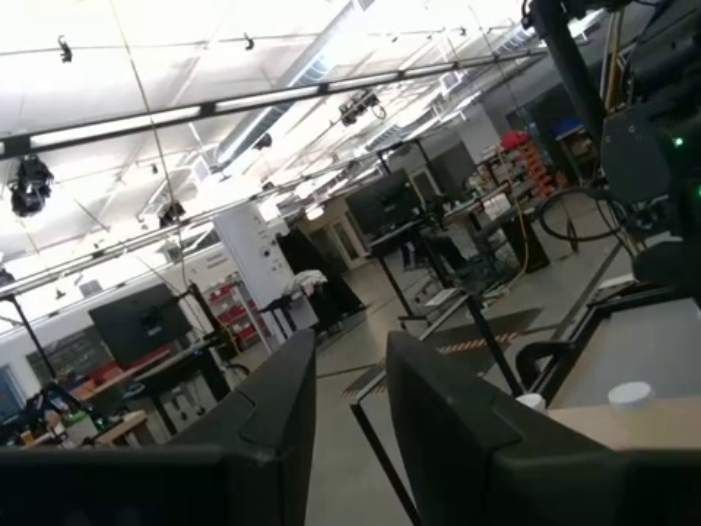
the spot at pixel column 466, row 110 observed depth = 206 in
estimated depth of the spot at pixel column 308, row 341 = 4 in
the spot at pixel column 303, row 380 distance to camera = 3 in
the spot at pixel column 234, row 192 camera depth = 185 in
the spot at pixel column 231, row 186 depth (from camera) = 185 in
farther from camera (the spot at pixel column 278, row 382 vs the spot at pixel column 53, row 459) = The spot at pixel column 278, row 382
